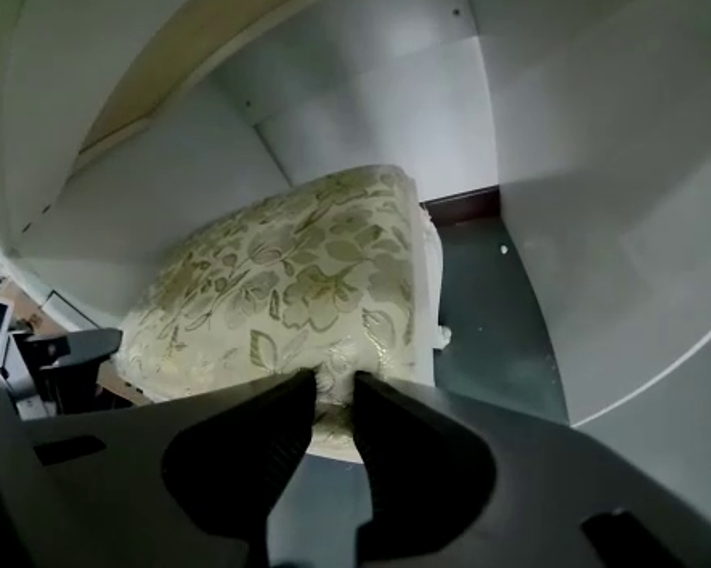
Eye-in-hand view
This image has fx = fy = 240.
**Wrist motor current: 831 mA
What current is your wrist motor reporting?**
831 mA

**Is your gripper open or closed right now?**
It is nearly closed, with only a small gap between the fingertips.

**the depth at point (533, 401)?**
approximately 43.9 centimeters

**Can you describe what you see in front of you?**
My two black gripper fingers point at a pale yellow, cushion-like object with a floral pattern. It sits among plain white and grey panels, with a dark grey-green surface beside it. Some less distinct items are visible at the left edge.

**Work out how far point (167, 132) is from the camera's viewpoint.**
approximately 32.1 centimeters

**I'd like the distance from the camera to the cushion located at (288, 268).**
approximately 13.8 centimeters

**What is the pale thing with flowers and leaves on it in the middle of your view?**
It looks like a fabric-covered cushion.

